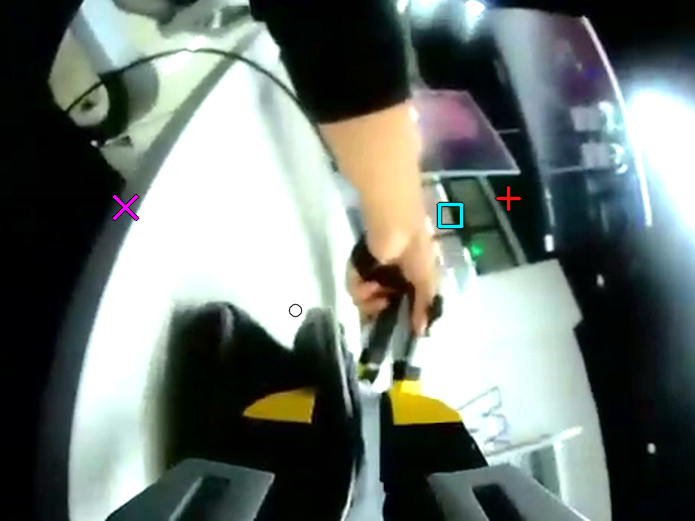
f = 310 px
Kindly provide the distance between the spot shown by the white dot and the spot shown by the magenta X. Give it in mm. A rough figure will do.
About 180 mm
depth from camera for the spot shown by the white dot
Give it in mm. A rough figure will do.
About 266 mm
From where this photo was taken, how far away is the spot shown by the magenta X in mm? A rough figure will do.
About 103 mm
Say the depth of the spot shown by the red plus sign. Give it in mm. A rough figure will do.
About 3871 mm
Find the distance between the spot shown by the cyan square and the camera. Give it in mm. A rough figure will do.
About 4200 mm
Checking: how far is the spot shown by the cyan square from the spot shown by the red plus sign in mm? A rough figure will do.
About 867 mm
